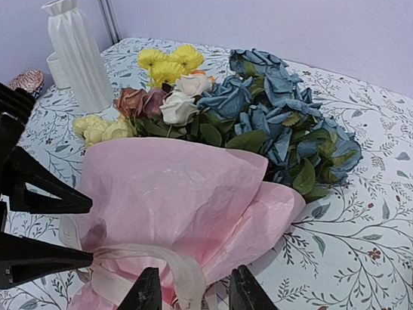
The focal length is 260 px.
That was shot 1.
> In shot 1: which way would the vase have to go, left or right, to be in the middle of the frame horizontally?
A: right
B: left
A
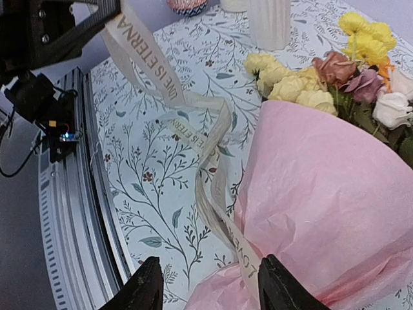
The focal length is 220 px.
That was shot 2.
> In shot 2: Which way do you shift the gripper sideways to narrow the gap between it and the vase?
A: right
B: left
A
